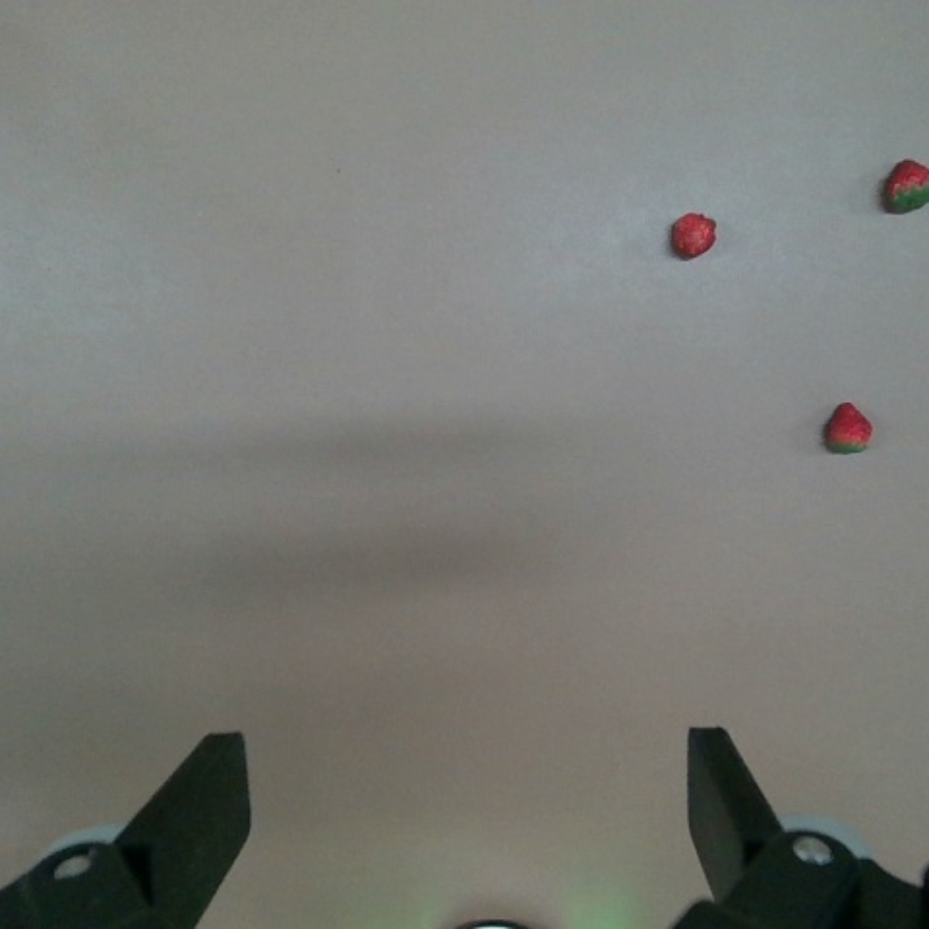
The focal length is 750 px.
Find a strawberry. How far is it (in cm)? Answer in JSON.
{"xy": [846, 434], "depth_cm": 57.3}
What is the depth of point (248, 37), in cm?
55.5
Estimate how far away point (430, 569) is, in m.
0.629
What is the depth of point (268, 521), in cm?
62.7
